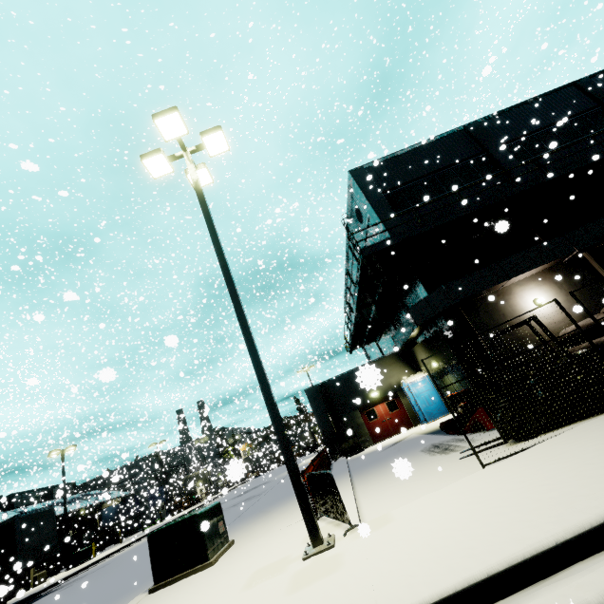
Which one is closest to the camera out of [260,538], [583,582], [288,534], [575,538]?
[583,582]

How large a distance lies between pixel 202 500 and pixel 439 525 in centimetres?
6063

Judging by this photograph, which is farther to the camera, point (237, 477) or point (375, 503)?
point (375, 503)

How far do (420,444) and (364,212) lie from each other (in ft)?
46.0

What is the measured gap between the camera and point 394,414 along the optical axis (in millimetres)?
20972

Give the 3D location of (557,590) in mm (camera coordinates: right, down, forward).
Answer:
(1968, 2215, 2342)

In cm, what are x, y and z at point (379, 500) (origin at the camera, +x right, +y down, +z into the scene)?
(171, 439, 671)

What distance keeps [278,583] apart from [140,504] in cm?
5899

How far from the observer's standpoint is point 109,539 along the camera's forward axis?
3631 cm

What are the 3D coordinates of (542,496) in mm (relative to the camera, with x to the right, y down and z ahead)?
(2702, 2179, 3418)

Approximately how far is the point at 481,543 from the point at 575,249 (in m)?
16.3

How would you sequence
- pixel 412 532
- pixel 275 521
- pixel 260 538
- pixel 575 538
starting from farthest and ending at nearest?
pixel 275 521
pixel 260 538
pixel 412 532
pixel 575 538

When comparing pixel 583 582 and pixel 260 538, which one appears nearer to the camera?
pixel 583 582

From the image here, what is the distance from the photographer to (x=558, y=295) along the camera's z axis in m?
14.8

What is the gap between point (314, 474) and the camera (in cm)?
627

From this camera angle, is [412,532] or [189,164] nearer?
[412,532]

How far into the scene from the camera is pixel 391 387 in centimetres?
2157

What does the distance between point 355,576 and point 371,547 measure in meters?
0.70

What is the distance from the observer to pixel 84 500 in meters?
43.5

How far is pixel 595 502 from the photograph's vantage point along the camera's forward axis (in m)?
2.79

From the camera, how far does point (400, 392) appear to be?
21380 mm

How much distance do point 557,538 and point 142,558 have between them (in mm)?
19397

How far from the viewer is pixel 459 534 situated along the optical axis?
133 inches
